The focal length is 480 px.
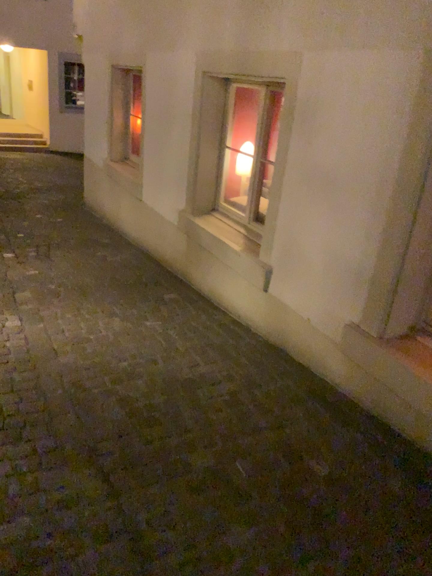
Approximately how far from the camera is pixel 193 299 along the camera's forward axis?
140 inches

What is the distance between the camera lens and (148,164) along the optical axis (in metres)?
4.50

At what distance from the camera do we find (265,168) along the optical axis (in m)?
3.24

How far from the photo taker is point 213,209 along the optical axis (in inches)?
151

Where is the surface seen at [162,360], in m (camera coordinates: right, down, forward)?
(-0.29, 0.43, 2.65)

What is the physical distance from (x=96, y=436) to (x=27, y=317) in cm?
143

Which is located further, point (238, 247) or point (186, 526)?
point (238, 247)

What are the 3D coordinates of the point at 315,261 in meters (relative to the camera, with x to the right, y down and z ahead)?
(0.52, -0.11, 2.49)

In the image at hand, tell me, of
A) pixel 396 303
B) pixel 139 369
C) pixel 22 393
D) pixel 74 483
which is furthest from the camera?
pixel 139 369

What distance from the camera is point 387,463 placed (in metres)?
1.87

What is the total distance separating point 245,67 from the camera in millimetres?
2941

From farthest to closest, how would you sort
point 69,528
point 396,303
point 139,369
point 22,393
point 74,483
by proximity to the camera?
point 139,369 > point 22,393 > point 396,303 > point 74,483 > point 69,528

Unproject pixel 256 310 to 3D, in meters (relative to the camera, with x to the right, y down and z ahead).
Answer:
(0.26, 0.18, 3.01)

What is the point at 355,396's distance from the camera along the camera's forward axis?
2.29 meters

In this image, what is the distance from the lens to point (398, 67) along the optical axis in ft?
6.26

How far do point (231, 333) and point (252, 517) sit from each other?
1.49 m

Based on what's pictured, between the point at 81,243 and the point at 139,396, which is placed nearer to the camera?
the point at 139,396

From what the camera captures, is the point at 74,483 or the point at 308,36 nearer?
the point at 74,483

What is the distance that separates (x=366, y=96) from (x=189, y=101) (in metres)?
1.84

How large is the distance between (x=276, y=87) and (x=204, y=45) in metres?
0.76

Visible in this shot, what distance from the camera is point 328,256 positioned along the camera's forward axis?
7.86 feet

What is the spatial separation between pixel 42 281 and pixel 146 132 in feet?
5.57

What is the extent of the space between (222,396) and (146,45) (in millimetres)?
3455
